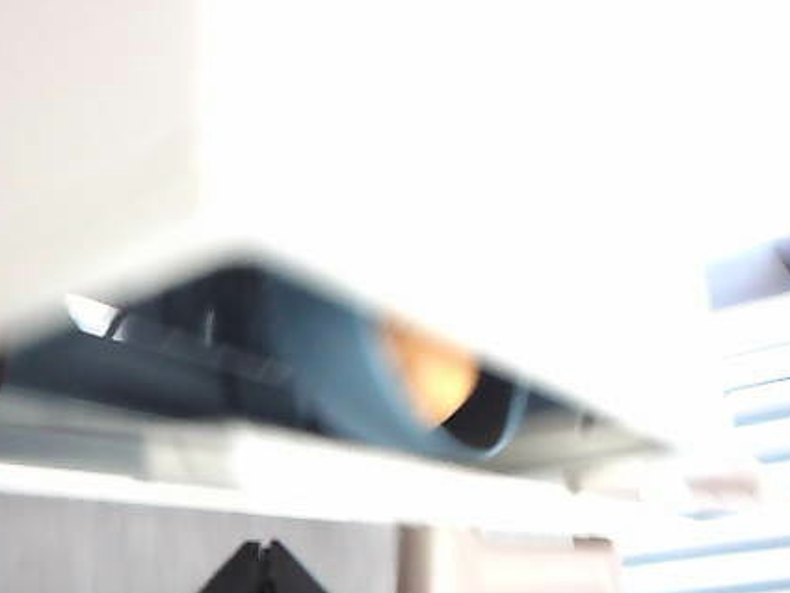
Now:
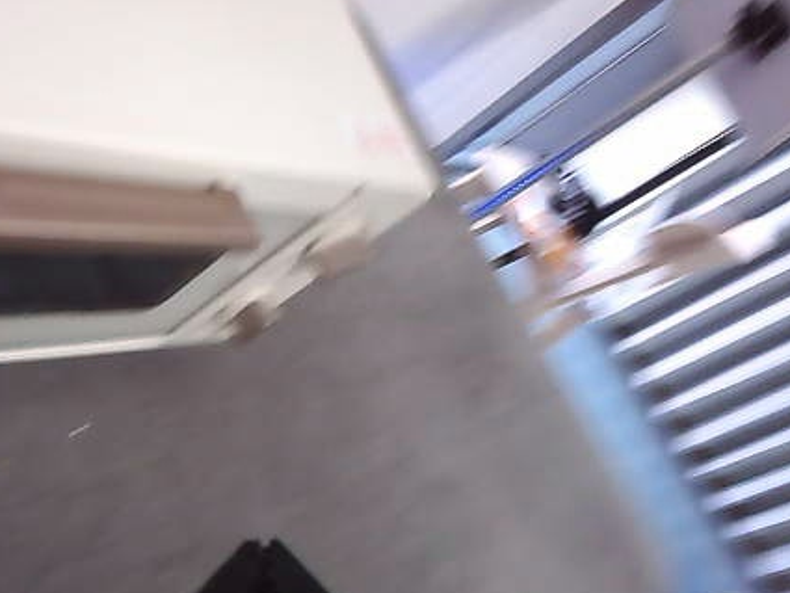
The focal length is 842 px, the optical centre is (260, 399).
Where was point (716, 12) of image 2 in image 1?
out of view
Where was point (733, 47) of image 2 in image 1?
out of view
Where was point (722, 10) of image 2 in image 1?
out of view
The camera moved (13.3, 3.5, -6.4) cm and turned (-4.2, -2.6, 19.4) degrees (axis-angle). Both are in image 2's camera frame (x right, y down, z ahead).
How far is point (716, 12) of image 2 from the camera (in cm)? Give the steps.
Match in image 1: out of view, so can't triangulate
Depth ≈ 106.4 cm
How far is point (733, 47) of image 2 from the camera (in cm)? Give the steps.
Match in image 1: out of view, so can't triangulate
Depth ≈ 104.5 cm
